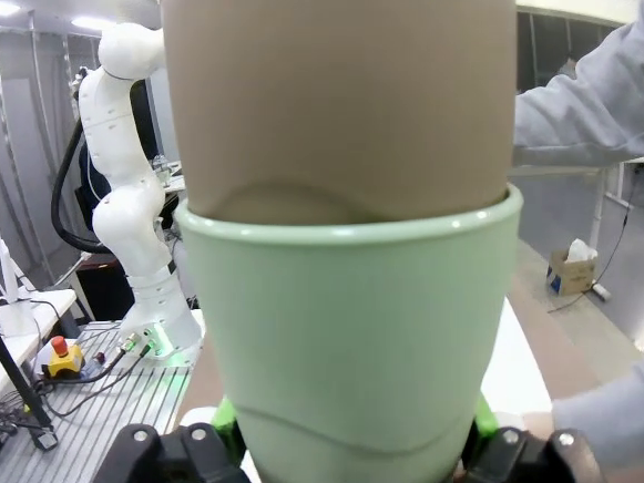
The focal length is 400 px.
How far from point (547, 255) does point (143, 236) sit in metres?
2.757

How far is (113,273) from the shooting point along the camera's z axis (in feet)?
7.068

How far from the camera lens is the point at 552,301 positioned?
2085mm

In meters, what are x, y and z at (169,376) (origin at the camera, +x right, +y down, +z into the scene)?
(-0.342, 0.297, 0.805)

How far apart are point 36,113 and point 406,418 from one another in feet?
15.143

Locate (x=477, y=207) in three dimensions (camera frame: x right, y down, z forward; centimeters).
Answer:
(2.6, -0.6, 6.3)

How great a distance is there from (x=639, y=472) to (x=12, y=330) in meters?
1.282

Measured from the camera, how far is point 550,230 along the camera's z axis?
9.816ft

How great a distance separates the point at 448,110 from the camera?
5.5cm

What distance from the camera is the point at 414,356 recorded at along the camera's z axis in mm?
65

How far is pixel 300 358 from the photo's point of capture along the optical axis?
6.6 cm

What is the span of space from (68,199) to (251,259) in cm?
487.1

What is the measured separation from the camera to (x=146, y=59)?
0.645m

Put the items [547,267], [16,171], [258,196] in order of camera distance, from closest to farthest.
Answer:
[258,196], [547,267], [16,171]

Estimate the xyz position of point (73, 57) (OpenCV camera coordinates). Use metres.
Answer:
(-3.081, -2.308, 3.879)

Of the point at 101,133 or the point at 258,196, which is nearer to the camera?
the point at 258,196

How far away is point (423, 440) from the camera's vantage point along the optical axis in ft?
0.246

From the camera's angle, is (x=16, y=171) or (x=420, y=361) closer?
(x=420, y=361)

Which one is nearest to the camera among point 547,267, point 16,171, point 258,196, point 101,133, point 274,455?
point 258,196

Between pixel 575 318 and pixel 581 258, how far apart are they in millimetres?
381

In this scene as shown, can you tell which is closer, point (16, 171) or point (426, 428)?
point (426, 428)

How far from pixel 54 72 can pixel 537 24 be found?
6685 mm

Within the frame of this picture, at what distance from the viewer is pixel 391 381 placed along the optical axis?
66mm
